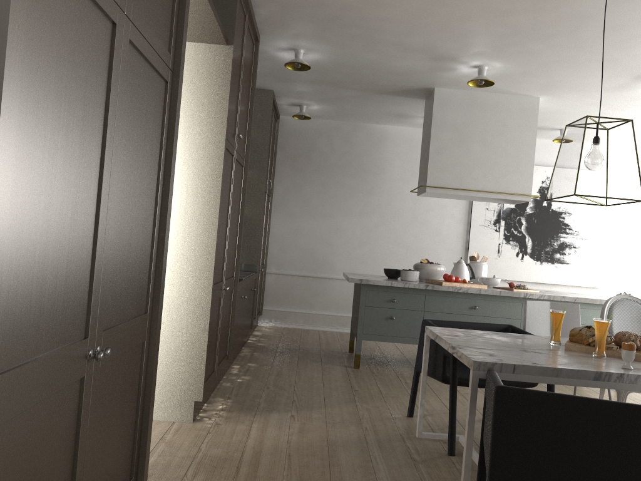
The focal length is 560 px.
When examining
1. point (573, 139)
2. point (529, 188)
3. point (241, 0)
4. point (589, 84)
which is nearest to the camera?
point (573, 139)

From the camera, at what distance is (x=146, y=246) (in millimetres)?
1746

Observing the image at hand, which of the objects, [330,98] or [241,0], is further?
[330,98]

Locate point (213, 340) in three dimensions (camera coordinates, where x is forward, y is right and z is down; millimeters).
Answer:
(3184, -616, 573)

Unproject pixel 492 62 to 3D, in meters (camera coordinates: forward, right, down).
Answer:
(3.99, 1.24, -1.28)

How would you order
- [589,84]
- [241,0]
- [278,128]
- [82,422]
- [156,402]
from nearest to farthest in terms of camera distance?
[82,422]
[156,402]
[241,0]
[589,84]
[278,128]

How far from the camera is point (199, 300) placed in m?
2.83

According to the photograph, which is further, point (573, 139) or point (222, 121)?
point (222, 121)

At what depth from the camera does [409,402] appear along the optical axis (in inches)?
127

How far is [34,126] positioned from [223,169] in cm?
185

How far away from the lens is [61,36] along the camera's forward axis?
1.07 metres

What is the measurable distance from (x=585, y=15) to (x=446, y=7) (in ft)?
2.54

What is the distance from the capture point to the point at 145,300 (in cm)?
178

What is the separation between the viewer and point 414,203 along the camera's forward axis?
630cm

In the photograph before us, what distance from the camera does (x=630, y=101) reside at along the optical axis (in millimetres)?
4620

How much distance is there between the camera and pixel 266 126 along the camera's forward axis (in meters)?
5.23

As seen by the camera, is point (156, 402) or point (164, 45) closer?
point (164, 45)

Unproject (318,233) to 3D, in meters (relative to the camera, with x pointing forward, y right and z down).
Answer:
(6.28, -0.02, -0.07)

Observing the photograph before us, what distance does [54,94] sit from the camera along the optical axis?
1.07 meters

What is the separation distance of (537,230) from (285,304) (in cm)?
297

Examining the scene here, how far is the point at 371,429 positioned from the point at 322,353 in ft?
6.45

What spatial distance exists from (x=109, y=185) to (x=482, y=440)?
1589 millimetres

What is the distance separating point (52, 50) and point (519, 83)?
4067 mm
